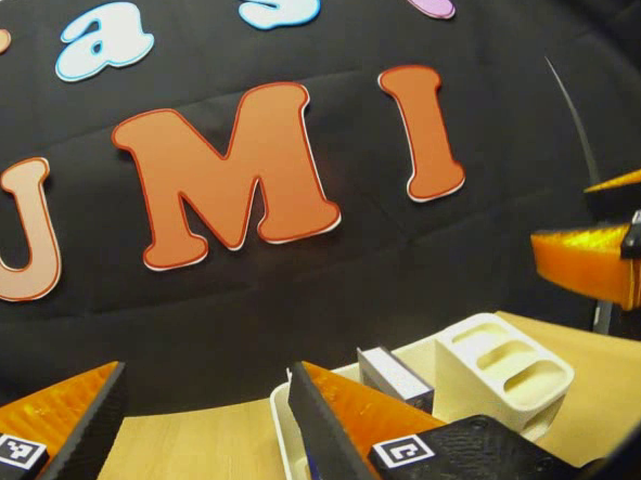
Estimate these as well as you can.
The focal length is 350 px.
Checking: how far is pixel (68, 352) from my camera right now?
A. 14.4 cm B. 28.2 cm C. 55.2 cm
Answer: C
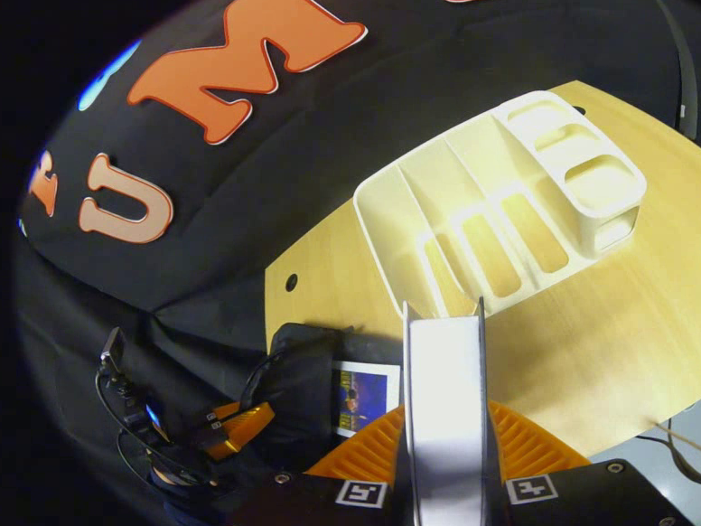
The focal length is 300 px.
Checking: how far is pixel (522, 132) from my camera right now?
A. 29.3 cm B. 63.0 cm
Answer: A
